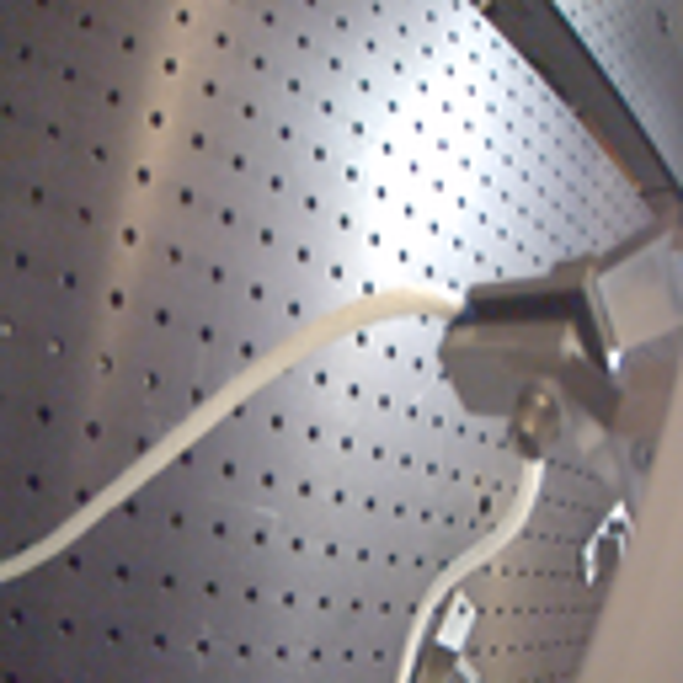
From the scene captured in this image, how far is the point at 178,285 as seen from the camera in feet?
0.909

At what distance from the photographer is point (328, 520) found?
0.328 m

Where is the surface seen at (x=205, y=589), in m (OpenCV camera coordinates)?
(-0.076, 0.099, 0.285)

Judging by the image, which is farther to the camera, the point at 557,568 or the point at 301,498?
the point at 557,568

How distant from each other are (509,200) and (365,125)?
0.152m

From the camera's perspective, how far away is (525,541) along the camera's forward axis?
0.443 m

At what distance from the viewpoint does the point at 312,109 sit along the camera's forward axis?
12.95 inches

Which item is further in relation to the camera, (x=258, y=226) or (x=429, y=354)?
(x=429, y=354)

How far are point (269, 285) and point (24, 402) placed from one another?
14.0cm

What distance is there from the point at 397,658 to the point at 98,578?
20.4 centimetres

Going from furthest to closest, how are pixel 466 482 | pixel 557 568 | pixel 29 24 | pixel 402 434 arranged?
pixel 557 568, pixel 466 482, pixel 402 434, pixel 29 24

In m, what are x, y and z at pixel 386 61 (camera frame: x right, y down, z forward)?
(0.028, -0.147, 0.367)

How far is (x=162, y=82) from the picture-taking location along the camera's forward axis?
0.895ft

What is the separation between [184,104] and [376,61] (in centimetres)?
14.2

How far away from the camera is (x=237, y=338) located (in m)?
0.296

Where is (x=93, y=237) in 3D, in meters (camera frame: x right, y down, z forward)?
(-0.122, -0.039, 0.251)

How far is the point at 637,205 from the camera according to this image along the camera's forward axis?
1.981ft

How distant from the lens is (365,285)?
35.5 centimetres

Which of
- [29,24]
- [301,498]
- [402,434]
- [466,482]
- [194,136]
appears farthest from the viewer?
[466,482]

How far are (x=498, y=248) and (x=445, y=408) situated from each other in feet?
0.369

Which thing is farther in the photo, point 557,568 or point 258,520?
point 557,568

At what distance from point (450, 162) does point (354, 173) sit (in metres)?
0.090

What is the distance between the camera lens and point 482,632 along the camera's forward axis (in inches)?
16.12
